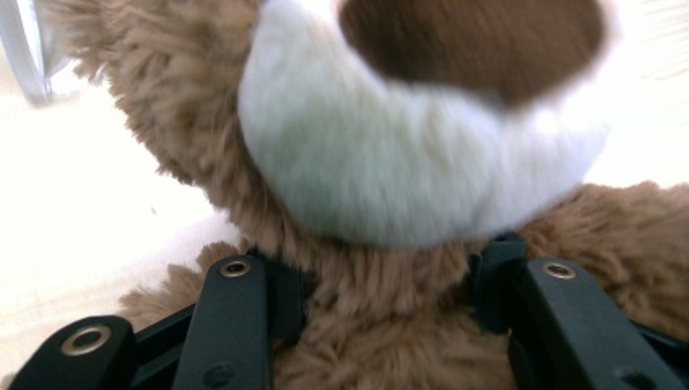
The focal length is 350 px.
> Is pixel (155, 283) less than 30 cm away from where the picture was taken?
yes
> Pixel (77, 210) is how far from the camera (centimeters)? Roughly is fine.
Approximately 19 cm.
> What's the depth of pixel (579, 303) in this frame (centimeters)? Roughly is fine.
It's about 6 cm away.
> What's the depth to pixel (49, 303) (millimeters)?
Approximately 169 mm.
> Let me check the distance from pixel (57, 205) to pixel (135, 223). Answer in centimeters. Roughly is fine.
4 cm or so.
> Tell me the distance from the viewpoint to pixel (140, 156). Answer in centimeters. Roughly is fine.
About 20 cm.
